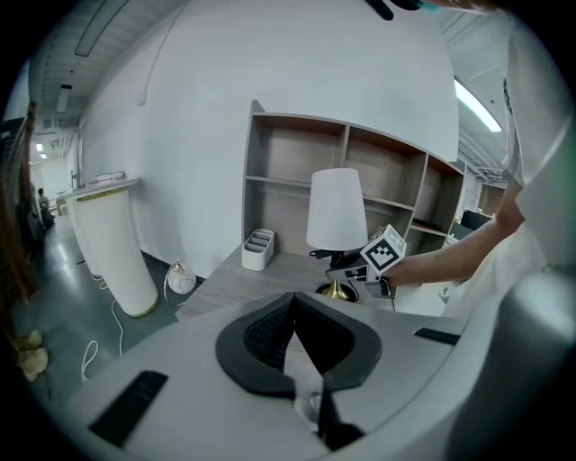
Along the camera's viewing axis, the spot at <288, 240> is 651 mm out.
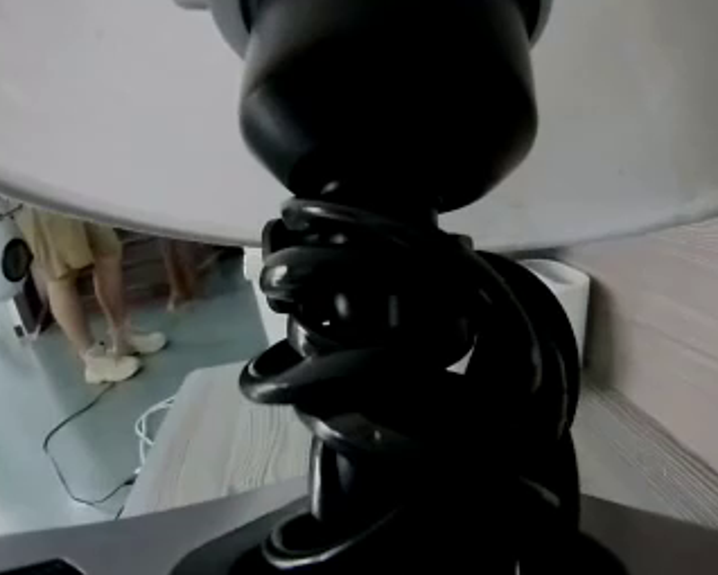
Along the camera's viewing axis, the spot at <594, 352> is 294 mm out.
